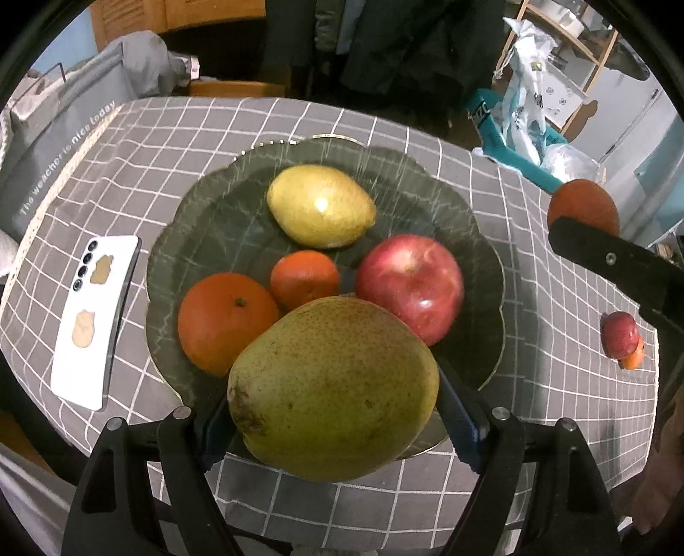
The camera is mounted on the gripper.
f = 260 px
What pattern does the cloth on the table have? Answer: A grid of white lines on grey
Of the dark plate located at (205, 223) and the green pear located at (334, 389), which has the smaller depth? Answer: the green pear
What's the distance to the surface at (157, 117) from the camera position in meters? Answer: 0.231 meters
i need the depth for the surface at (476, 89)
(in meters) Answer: 0.406 meters
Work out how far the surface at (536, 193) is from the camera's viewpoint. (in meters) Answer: 0.267 meters
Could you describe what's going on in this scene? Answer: A black gripper is holding a large yellow-green fruit above a dark plate with a wavy rim, which holds several other fruits. The plate sits on a table covered with a grey cloth, with a white phone on the left and more fruit on the right. Clothes, a grey bag and a teal basket can be seen in the background.
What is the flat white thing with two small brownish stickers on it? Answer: It is a smartphone lying face down.
